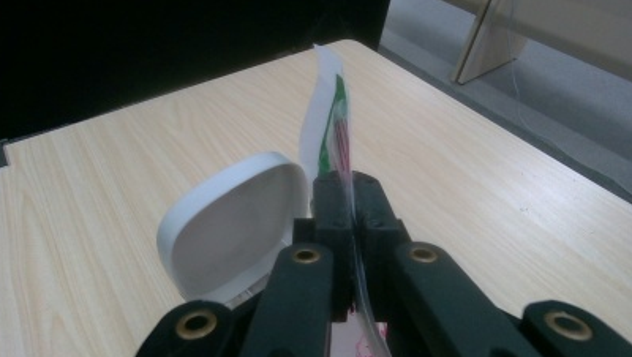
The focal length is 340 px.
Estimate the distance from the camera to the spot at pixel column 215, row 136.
0.412 m
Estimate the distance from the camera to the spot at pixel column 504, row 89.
1.748 m
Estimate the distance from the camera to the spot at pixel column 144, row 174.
0.365 m
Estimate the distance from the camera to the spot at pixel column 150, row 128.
0.413 m
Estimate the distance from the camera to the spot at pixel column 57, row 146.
0.384 m
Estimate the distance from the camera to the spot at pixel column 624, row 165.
1.427 m
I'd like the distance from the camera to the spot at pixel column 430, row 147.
0.426 m
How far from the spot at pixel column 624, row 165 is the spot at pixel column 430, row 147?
1.511 m
